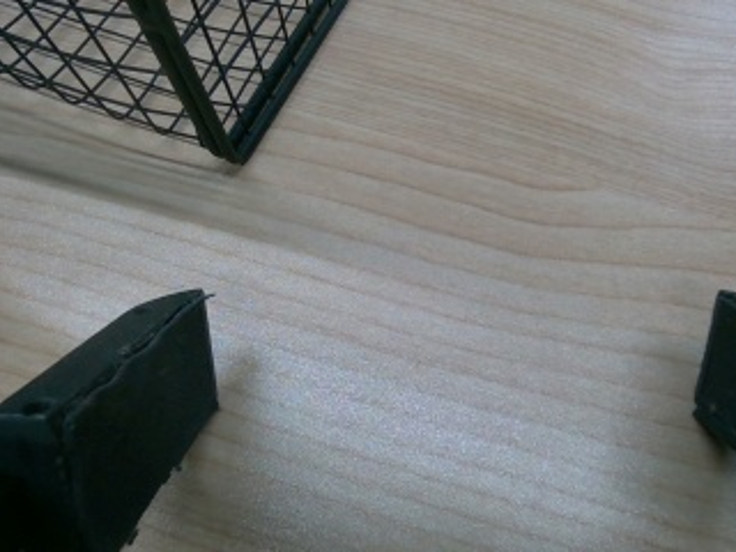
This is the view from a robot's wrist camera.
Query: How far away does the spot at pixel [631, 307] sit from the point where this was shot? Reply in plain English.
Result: The range from the camera to the spot at pixel [631, 307] is 99 mm.
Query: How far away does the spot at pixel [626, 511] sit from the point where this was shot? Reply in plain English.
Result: The range from the camera to the spot at pixel [626, 511] is 83 mm.
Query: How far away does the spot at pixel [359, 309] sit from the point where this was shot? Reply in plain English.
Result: The range from the camera to the spot at pixel [359, 309] is 105 mm.
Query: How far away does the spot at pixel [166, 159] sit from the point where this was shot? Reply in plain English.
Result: The range from the camera to the spot at pixel [166, 159] is 127 mm.
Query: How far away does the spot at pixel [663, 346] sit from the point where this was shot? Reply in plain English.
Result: The range from the camera to the spot at pixel [663, 346] is 95 mm.
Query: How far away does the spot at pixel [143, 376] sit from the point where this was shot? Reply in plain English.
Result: The range from the camera to the spot at pixel [143, 376] is 66 mm.
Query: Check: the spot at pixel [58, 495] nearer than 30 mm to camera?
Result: no
